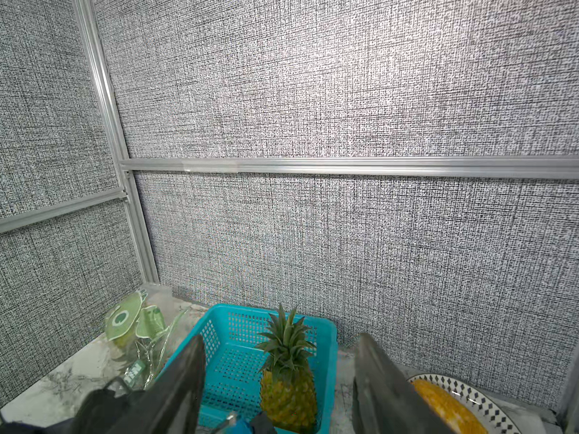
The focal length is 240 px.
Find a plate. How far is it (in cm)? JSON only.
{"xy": [491, 416], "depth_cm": 47.7}
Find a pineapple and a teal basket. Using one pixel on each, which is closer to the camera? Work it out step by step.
Pineapple: pixel (288, 394), depth: about 42.6 cm
Teal basket: pixel (230, 326), depth: about 69.5 cm
Comparison: 42.6 < 69.5
Closer: pineapple
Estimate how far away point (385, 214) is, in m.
0.553
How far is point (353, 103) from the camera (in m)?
0.503
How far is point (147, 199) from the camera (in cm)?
89.8
